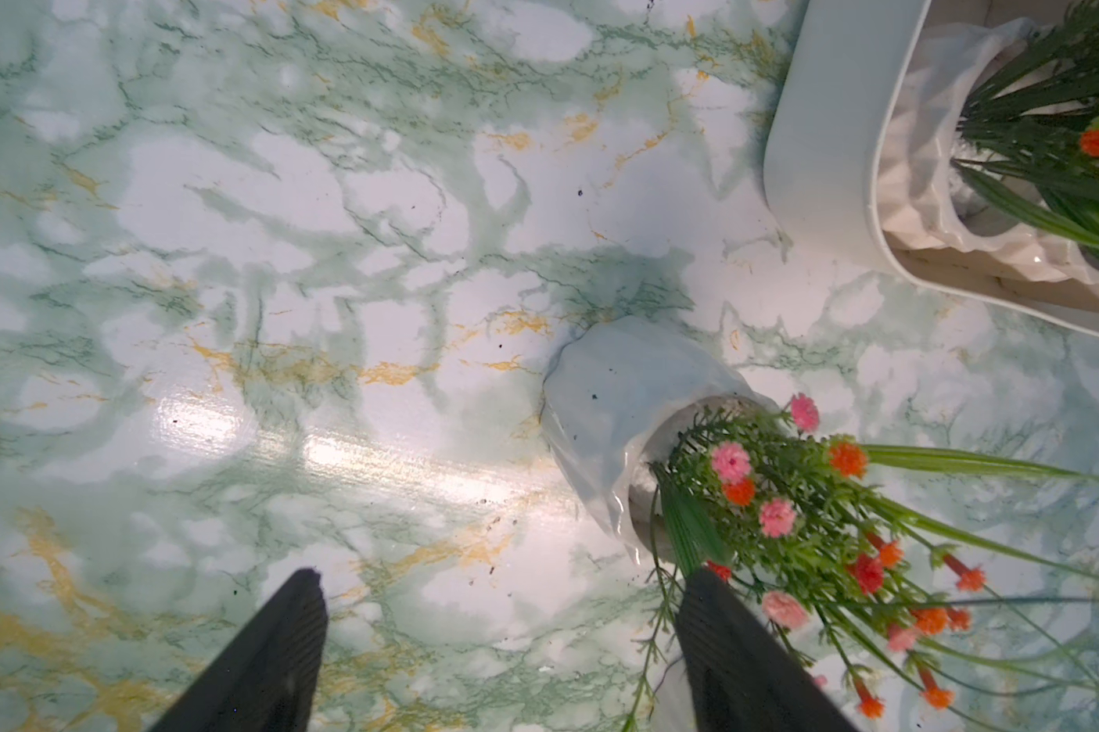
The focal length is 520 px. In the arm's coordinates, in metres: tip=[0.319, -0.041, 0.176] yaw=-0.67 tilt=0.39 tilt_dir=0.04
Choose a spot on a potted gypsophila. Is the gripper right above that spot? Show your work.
Potted gypsophila: pixel (757, 506)
Spot straight below the gripper: (389, 338)
Error right in the image ≈ 0.088 m
Error up in the image ≈ -0.018 m
Image right, in the arm's axes = (cos(yaw), sin(yaw)) = (cos(-0.67), sin(-0.67)) = (0.784, -0.621)
Image up, in the arm's axes = (-sin(yaw), cos(yaw)) = (0.621, 0.784)
Move = error right · image right + error up · image up = 0.088 · (0.784, -0.621) + (-0.018) · (0.621, 0.784) = (0.058, -0.069) m
Target = tip + move = (0.319, -0.041) + (0.058, -0.069) = (0.377, -0.110) m
Length of the move = √(0.058² + (-0.069)²) = 0.090 m
Lined up (within 0.02 m)? 0.090 ≥ 0.02, so no
